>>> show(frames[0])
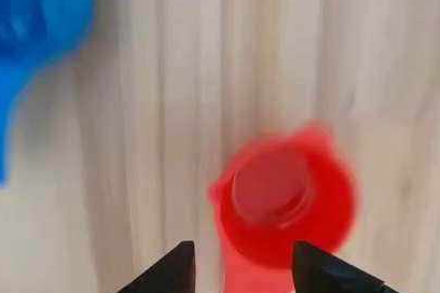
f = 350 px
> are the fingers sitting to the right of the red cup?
Nope
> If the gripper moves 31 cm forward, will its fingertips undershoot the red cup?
Nope
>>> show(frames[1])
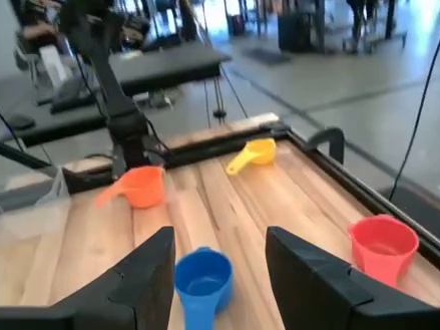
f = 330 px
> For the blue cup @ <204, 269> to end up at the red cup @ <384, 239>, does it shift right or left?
Right
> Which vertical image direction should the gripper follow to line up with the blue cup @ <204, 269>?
Down
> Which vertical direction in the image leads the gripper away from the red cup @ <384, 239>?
Up
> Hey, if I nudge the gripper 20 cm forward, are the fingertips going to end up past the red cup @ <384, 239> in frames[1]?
Nope
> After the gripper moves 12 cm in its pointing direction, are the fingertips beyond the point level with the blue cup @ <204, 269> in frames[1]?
Nope
